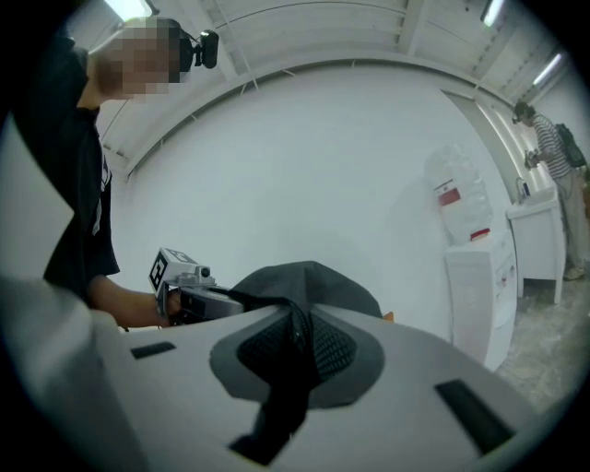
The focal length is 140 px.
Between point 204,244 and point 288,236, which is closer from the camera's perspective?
point 288,236

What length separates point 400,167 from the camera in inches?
26.56

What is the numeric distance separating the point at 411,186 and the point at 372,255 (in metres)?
0.472

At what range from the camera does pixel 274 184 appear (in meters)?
0.785

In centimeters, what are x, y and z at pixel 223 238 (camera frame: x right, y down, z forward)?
(-47.9, 2.5, 80.3)

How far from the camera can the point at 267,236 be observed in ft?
2.474

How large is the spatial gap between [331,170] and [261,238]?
0.554 m

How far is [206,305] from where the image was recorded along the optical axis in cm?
15.4

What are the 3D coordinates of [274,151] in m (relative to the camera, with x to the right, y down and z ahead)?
(-0.168, -0.537, 0.816)

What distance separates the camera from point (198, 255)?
824 millimetres

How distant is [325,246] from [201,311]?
0.605 m

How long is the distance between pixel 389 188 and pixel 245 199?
84.1 centimetres

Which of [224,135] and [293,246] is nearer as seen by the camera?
[293,246]

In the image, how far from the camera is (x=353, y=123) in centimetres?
75.6

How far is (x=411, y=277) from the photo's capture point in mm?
599

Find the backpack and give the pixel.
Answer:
[309, 286]

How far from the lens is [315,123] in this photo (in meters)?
0.798

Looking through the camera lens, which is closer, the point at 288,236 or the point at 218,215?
the point at 288,236
